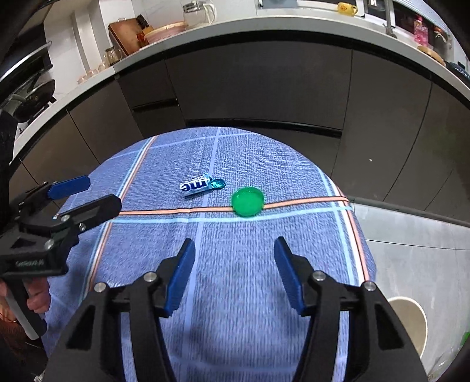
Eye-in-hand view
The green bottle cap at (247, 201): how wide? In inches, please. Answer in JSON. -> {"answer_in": 1.5}
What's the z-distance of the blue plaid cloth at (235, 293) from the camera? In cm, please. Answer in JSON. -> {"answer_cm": 14.3}
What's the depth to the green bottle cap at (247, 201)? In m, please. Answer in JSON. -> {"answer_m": 0.202}
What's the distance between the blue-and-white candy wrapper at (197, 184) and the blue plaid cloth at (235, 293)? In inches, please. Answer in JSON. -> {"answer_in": 5.1}
